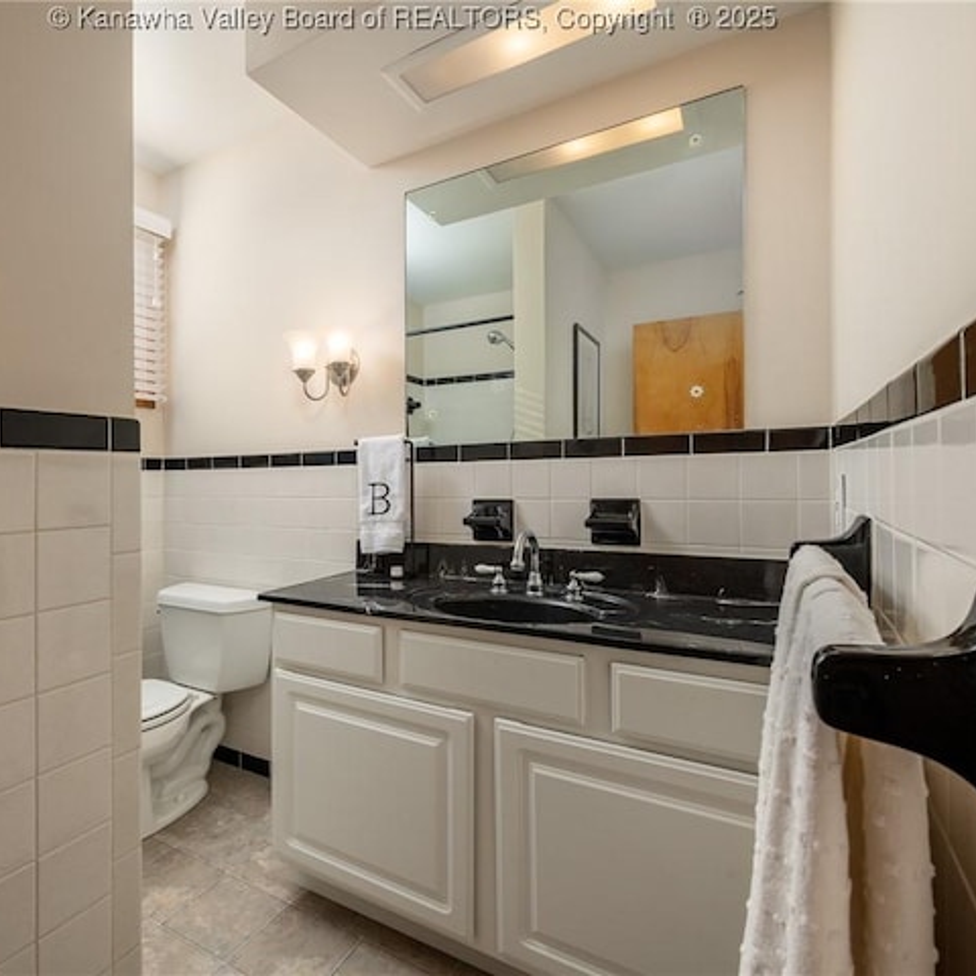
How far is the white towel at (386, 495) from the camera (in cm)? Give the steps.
Edge pixels: (382, 435), (385, 554)
Real size ~ 38.9 cm
Size in pixels = sqrt((385 - 382)**2 + (554 - 435)**2) = 119 px
Focal length ~ 550 px
Depth = focal length * real size / size in pixels = 550 * 38.9 / 119 = 179.8 cm
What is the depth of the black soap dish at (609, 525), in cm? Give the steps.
Edge pixels: (584, 522), (641, 522)
Real size ~ 15.6 cm
Size in pixels = 641 - 584 = 57 px
Depth = focal length * real size / size in pixels = 550 * 15.6 / 57 = 150.5 cm
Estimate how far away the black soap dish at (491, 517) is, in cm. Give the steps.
Edge pixels: (462, 520), (514, 520)
Real size ~ 16.3 cm
Size in pixels = 514 - 462 = 52 px
Depth = focal length * real size / size in pixels = 550 * 16.3 / 52 = 172.4 cm
